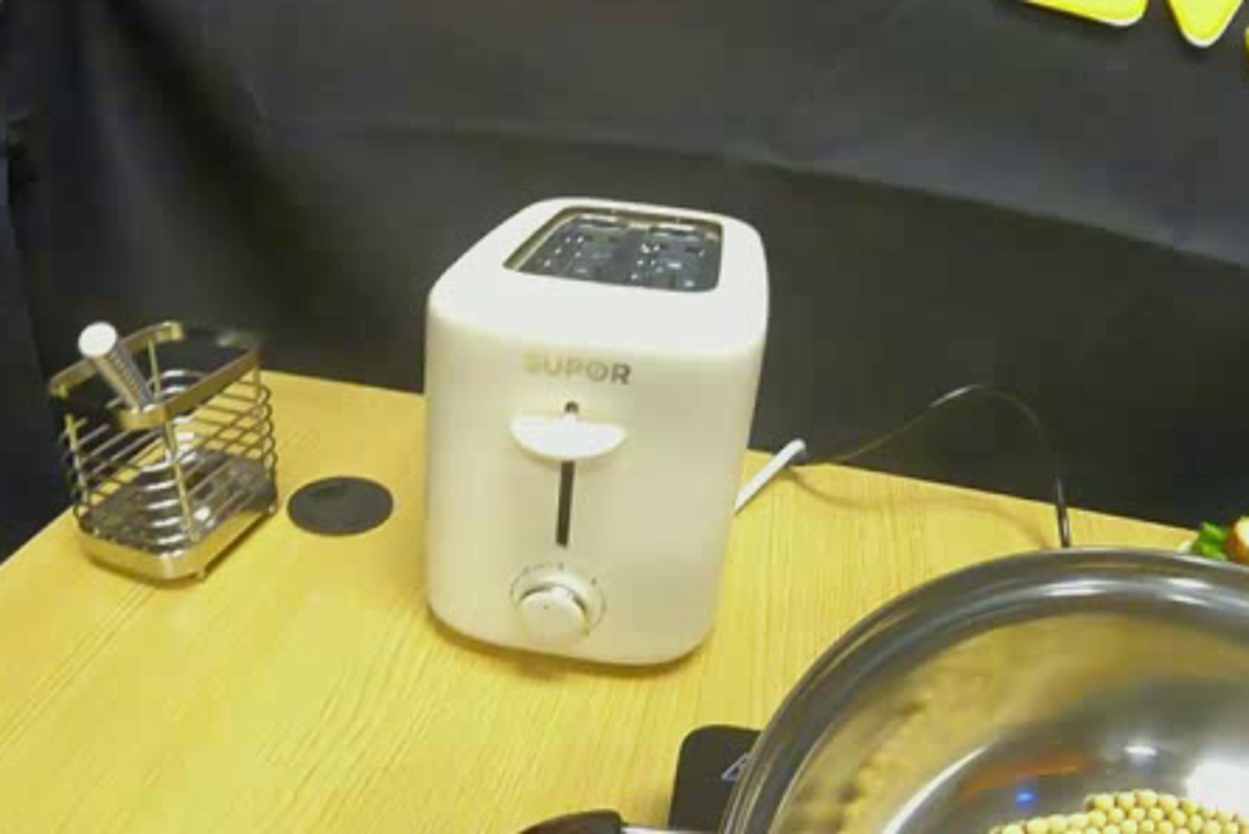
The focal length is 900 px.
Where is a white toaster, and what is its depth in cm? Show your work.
Location: (602, 310)
Endpoints: (426, 410), (741, 447)
Size in pixels = √((741 - 426)² + (447 - 410)²) = 317 px
Actual size ≈ 10.6 cm
Depth = focal length × actual size / size in pixels = 900 × 10.6 / 317 = 30.1 cm
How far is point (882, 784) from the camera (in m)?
0.196
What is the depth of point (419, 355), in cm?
58.8
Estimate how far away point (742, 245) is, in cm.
39.5
